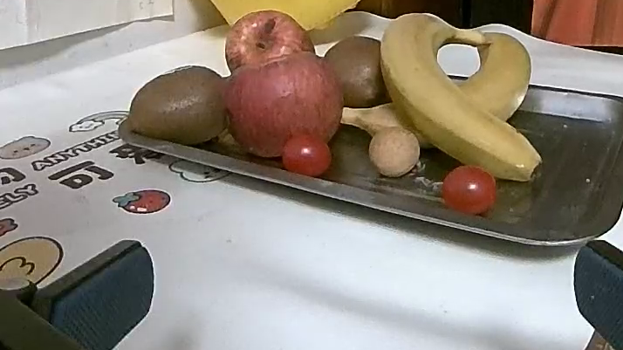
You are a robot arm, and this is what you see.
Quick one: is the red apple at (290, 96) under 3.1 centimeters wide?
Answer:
no
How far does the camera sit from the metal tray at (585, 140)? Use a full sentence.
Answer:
Relative to the camera, the metal tray at (585, 140) sits at a depth of 39 centimeters.
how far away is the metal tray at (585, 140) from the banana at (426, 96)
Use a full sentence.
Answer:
The distance from the banana at (426, 96) to the metal tray at (585, 140) is 11 centimeters.
